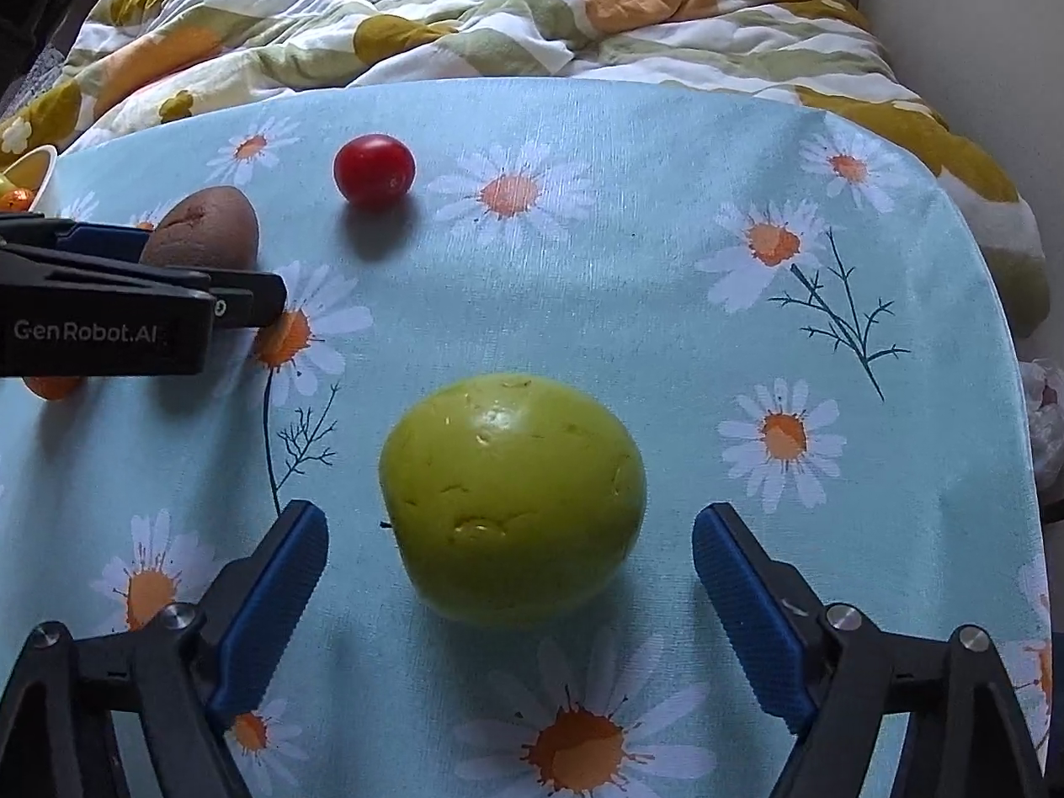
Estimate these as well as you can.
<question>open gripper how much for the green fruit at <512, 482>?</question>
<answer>4.8 centimetres</answer>
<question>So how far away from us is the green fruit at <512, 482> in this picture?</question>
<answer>8.5 centimetres</answer>
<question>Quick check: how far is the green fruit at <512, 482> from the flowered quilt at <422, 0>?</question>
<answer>92.0 centimetres</answer>
